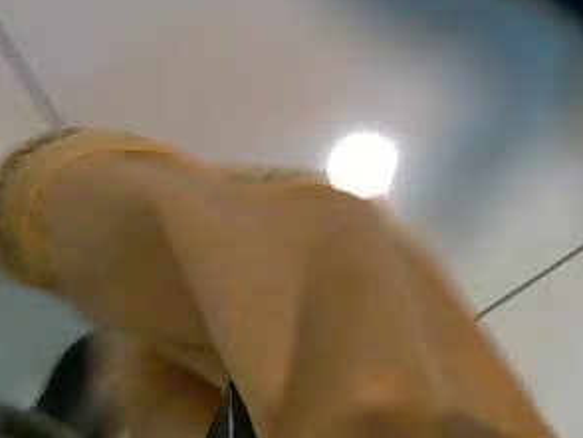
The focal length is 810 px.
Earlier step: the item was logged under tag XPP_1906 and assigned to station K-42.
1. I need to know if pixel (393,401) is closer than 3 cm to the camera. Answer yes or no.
no
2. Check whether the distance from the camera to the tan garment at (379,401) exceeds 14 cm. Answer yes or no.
no
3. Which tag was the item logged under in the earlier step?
XPP_1906
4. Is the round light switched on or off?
Switched on
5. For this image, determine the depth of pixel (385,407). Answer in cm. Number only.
8.3
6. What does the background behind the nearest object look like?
A pale, ceiling-like surface with thin dark lines
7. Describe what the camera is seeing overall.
A blurry piece of tan fabric hangs close in front of the camera and fills much of the lower part of the view. Behind it is a pale surface with thin dark lines and a bright round light. Some dark, out-of-focus shapes show at the lower left and upper right.
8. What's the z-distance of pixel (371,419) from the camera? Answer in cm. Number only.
8.2
